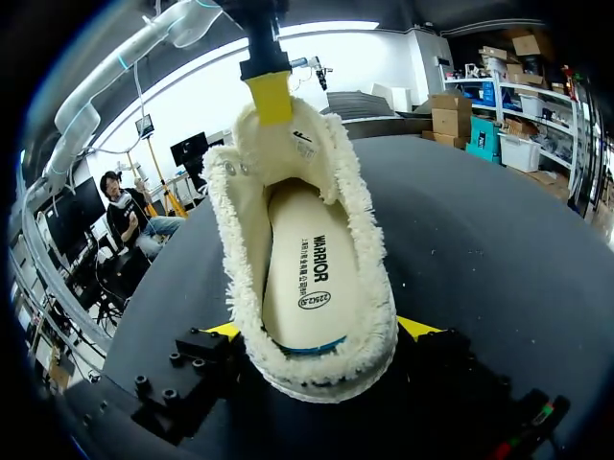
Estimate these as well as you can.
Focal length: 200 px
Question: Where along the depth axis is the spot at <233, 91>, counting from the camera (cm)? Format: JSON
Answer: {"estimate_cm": 214.9}

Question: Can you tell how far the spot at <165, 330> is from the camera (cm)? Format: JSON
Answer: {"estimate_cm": 12.1}

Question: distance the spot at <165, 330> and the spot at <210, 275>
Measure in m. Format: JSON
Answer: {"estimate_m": 0.070}

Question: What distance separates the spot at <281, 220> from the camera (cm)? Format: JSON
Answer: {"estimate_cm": 14.0}

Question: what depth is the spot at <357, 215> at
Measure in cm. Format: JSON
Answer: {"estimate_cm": 8.0}

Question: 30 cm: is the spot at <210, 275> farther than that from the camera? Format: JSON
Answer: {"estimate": false}

